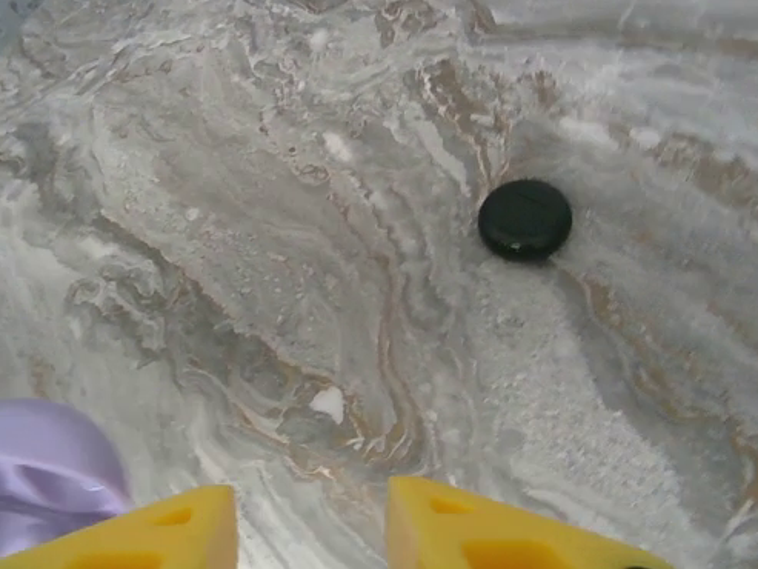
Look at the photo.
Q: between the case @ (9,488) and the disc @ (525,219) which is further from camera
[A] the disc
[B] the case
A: [A] the disc
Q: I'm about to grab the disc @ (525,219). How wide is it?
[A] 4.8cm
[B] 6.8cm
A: [A] 4.8cm
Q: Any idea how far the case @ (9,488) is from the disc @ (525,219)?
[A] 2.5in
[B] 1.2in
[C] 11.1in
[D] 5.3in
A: [C] 11.1in
